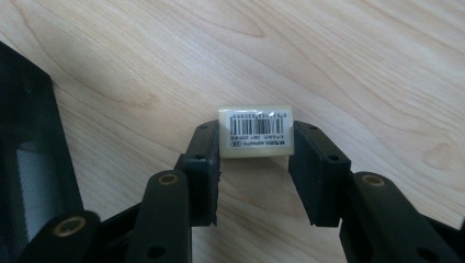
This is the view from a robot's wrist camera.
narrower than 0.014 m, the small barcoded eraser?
no
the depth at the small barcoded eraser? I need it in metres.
0.108 m
